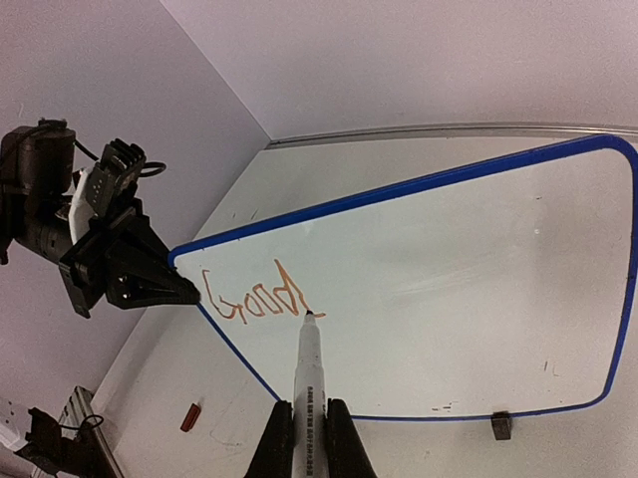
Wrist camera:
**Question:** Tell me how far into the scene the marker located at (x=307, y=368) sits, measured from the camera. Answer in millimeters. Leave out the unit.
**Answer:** 112

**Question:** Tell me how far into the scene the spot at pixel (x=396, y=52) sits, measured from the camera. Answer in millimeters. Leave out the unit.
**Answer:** 470

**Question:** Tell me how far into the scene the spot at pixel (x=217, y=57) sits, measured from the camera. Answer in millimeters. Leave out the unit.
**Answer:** 674

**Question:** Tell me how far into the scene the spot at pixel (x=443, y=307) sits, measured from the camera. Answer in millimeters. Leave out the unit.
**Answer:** 185

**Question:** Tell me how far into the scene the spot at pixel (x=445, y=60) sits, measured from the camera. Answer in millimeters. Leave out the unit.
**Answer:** 436

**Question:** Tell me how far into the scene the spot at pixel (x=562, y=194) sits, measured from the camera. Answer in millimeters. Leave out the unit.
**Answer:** 126

